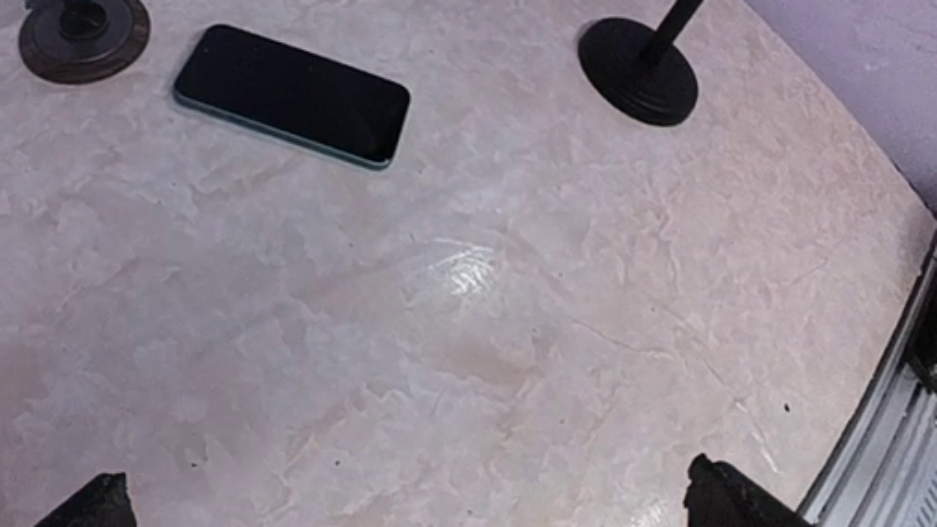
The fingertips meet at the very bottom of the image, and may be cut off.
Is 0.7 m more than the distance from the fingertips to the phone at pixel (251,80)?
yep

